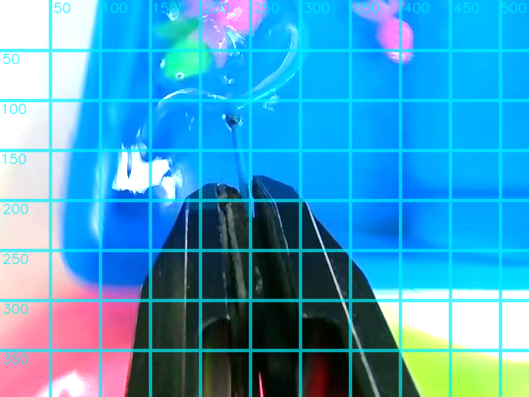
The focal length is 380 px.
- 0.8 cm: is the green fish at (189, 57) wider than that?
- Yep.
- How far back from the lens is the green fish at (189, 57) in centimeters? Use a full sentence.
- The scene depth at the green fish at (189, 57) is 15.3 cm.
